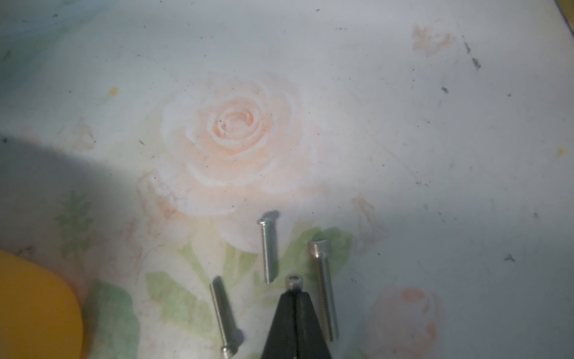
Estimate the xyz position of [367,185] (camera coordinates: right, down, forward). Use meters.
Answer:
(0.049, 0.000, 0.127)

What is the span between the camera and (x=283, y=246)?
120 millimetres

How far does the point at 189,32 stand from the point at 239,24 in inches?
1.47

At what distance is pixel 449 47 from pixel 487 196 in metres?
0.104

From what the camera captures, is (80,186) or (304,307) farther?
(80,186)

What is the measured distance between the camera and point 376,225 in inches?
4.83

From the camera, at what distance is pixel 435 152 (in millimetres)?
132

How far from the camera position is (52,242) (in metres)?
0.120

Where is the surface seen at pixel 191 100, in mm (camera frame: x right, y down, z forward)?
(-68, -55, 138)

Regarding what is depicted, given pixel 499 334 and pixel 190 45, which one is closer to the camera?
pixel 499 334

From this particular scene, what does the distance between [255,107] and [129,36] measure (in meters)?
0.110

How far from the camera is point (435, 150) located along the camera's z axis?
133 millimetres

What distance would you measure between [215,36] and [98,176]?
0.120 metres

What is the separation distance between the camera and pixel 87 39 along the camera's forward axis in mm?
148

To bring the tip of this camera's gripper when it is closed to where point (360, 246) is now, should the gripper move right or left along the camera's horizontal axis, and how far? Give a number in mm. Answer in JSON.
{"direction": "right", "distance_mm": 42}

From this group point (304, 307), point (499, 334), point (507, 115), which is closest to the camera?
point (304, 307)

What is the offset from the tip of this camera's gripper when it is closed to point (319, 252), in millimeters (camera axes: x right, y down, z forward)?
(16, -16, 20)

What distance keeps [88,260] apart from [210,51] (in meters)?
0.148

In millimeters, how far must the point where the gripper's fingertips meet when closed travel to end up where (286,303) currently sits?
12

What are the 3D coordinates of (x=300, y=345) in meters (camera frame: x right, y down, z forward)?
(0.003, 0.048, 0.065)

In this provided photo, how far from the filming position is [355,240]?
0.396ft

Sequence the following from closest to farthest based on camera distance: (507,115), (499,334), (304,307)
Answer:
(304,307) < (499,334) < (507,115)

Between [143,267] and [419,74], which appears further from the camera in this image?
[419,74]

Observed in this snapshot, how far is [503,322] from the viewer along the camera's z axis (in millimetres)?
113

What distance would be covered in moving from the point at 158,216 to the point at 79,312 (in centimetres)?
5.8

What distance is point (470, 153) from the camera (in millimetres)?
132

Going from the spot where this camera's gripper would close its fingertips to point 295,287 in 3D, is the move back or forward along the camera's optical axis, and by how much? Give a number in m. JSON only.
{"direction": "forward", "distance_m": 0.019}
